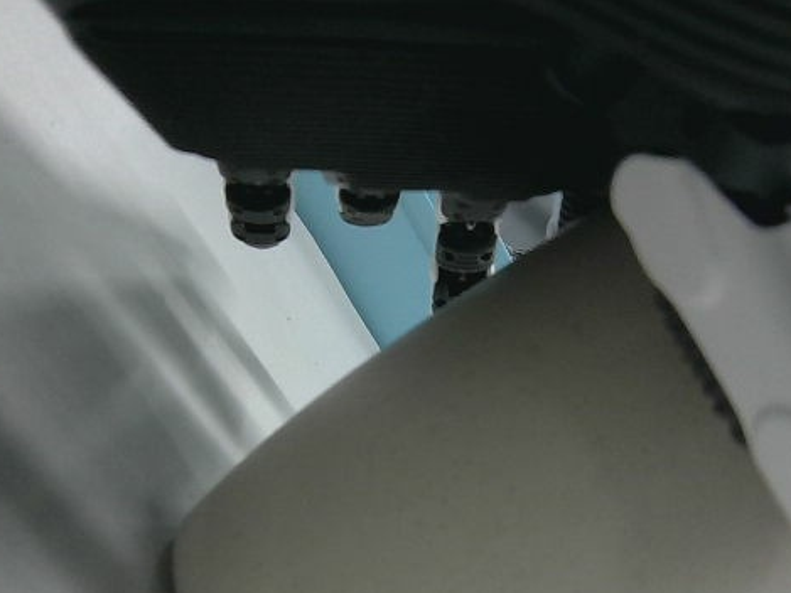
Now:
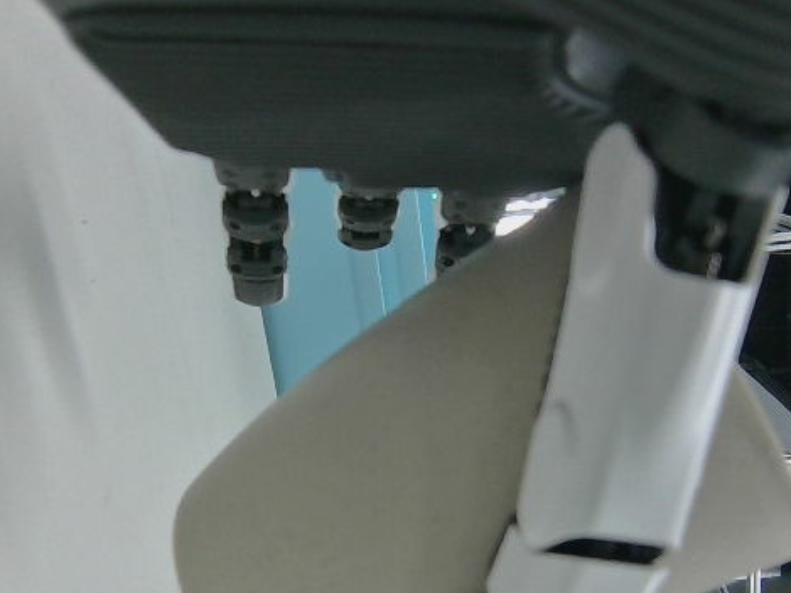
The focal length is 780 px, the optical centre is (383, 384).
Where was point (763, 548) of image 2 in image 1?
out of view
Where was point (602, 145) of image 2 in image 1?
on the gripper
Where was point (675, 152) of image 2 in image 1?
on the gripper
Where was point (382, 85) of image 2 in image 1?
on the gripper
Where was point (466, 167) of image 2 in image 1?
on the gripper
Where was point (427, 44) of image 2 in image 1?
on the gripper
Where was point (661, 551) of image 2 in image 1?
on the gripper
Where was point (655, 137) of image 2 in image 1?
on the gripper
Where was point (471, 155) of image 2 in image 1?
on the gripper
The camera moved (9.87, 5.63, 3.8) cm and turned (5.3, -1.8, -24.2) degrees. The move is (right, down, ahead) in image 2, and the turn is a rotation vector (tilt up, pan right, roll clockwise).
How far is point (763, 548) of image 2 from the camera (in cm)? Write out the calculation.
In image 1: out of view, so can't triangulate
Estimated depth: about 10.7 cm
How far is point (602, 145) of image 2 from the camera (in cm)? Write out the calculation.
In image 1: it moves with the camera, so can't triangulate
Estimated depth: about 7.6 cm
